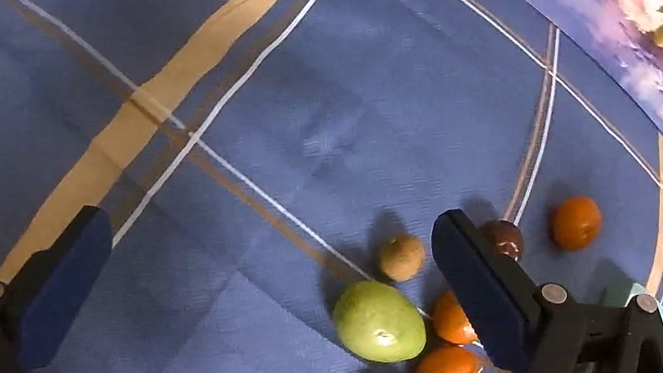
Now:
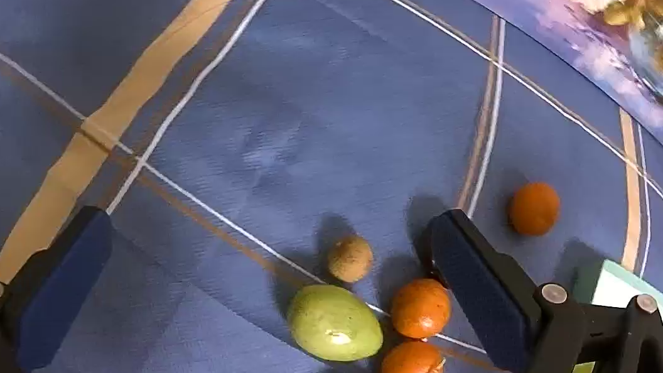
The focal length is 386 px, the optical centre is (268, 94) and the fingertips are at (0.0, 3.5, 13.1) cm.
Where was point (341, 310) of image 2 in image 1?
[391, 310]
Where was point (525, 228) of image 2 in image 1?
[567, 242]
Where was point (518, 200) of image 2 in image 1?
[563, 213]
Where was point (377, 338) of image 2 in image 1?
[421, 341]
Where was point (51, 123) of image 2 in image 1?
[99, 89]
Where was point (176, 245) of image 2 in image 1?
[225, 228]
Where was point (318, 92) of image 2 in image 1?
[379, 83]
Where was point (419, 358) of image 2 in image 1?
[458, 364]
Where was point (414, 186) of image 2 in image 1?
[467, 188]
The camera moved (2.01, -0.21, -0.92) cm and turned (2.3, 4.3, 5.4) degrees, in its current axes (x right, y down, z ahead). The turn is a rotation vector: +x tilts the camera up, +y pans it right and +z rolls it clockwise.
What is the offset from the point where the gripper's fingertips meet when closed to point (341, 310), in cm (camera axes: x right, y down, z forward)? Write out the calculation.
Match in image 1: (391, 310)
Lens distortion: too large to triangulate
Depth ≈ 16.1 cm
Right of the camera ≈ 3.5 cm
Down from the camera ≈ 10.3 cm
Offset = (right, down, depth) - fingertips = (3.5, 10.3, 16.1) - (0.0, 3.5, 13.1) = (3.5, 6.8, 3.0) cm
Would the fingertips close on that exact spot? no
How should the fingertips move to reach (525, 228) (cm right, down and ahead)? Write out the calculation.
Match in image 1: (567, 242)
Lens distortion: too large to triangulate
Depth ≈ 20.8 cm
Right of the camera ≈ 17.5 cm
Down from the camera ≈ 9.1 cm
Offset = (right, down, depth) - fingertips = (17.5, 9.1, 20.8) - (0.0, 3.5, 13.1) = (17.5, 5.6, 7.7) cm
Would the fingertips close on that exact spot? no
